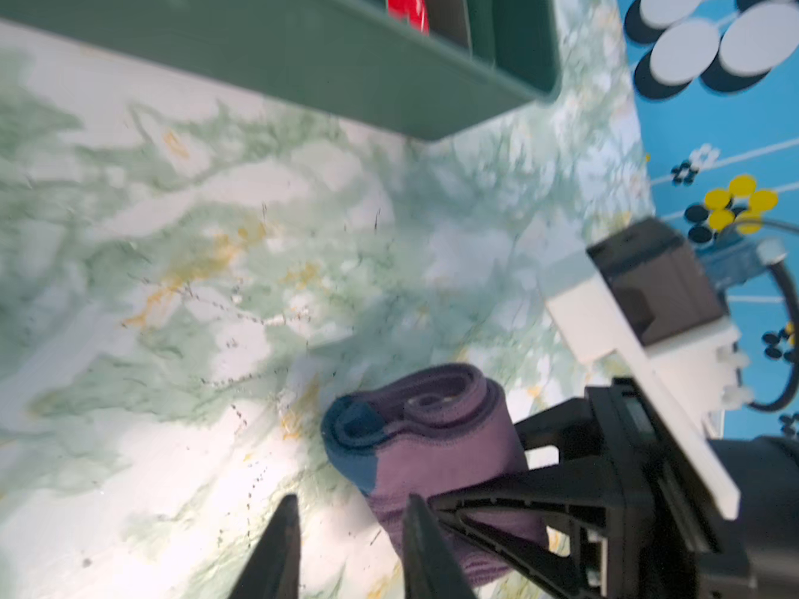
How far apart sideways are the gripper tips and the dark green plastic divider tray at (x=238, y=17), and in what direction?
Answer: left by 3.8 cm
Please report the up or down distance, in the wrist camera image, between the gripper's pointing line and the dark green plastic divider tray.
Answer: up by 10.3 cm
What's the remaining forward stroke to the dark green plastic divider tray?
Answer: 10.7 cm
